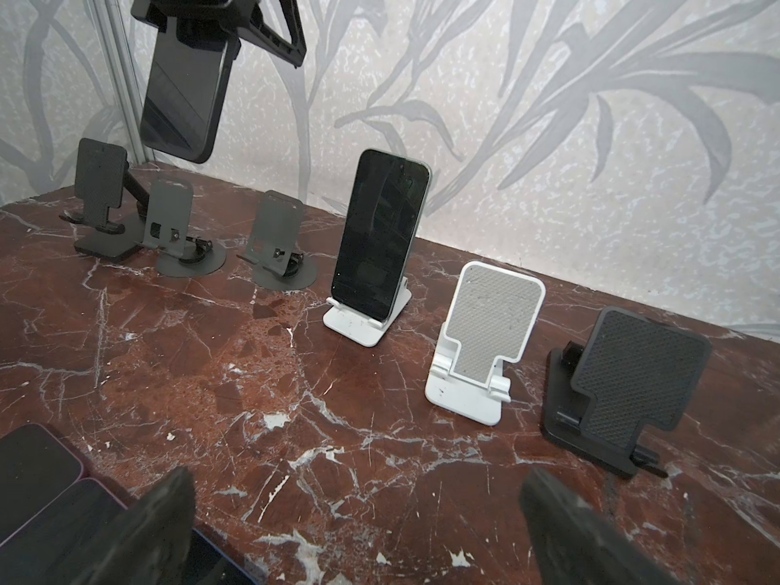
Prompt: How far away from the viewer does the white phone stand at pixel (488, 325) sit?
(a) 28 cm
(b) 15 cm
(c) 97 cm
(d) 52 cm
Response: (a) 28 cm

Prompt: 4 cm of clearance, enough for the white phone stand at pixel (488, 325)?
(a) Yes
(b) No
Response: (b) No

Prompt: Quick question, how long is the white phone stand at pixel (488, 325)?
(a) 6 cm
(b) 12 cm
(c) 23 cm
(d) 3 cm
Response: (b) 12 cm

